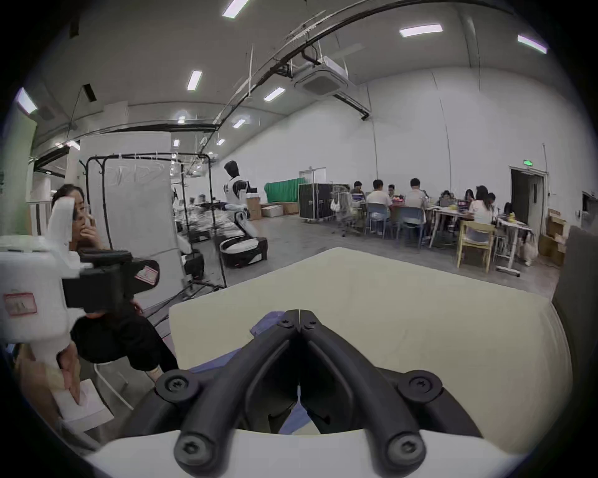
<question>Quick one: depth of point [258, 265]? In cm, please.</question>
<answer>260.6 cm.</answer>
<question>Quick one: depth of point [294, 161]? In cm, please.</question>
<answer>847.6 cm.</answer>
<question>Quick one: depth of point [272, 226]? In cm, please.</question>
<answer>574.9 cm.</answer>
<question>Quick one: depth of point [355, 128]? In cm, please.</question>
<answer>568.1 cm.</answer>
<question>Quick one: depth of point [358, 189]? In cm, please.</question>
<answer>469.9 cm.</answer>
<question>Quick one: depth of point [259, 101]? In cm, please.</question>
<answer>617.1 cm.</answer>
